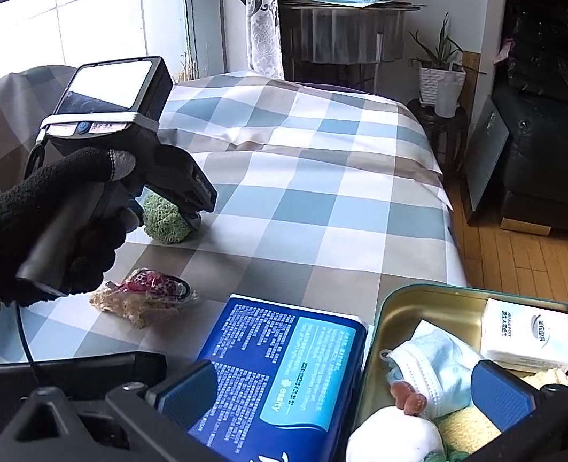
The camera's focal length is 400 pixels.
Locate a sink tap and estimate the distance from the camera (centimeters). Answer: There isn't a sink tap in this view.
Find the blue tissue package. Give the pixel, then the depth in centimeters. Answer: (285, 379), 21.4 centimetres
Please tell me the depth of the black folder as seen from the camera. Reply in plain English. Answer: I don't see any black folder in this image.
